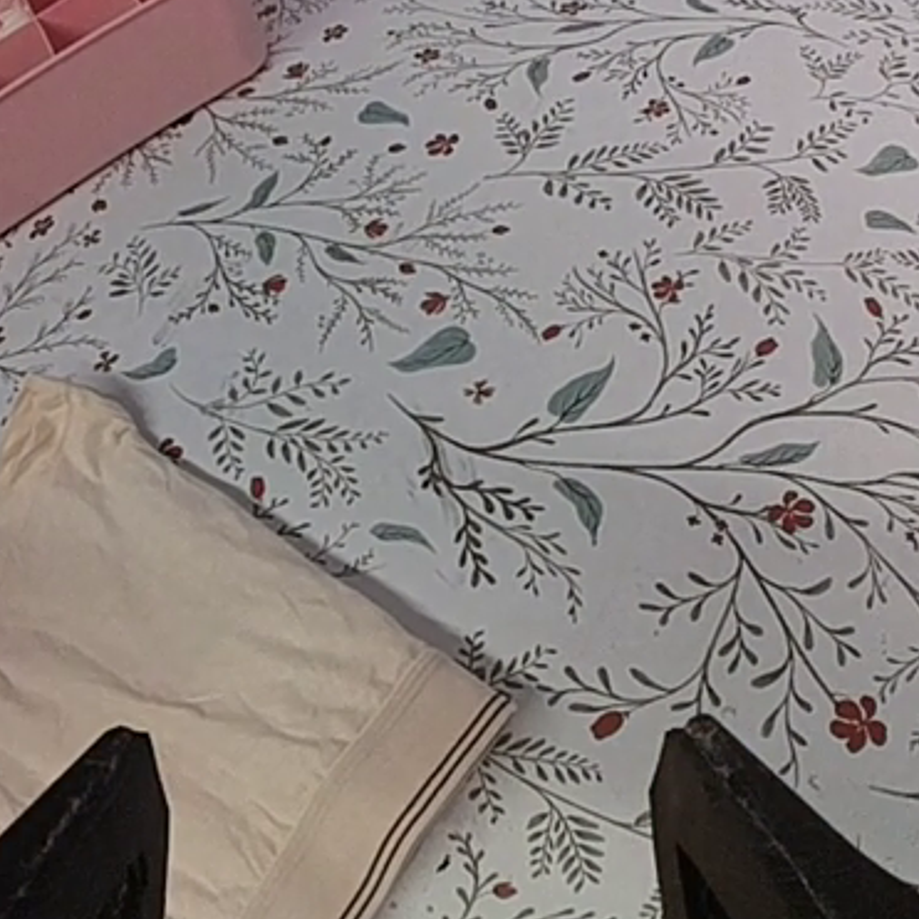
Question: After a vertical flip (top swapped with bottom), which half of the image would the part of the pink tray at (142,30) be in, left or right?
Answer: Left

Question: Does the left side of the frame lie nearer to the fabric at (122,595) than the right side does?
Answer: Yes

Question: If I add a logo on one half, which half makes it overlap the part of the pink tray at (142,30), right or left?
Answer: Left

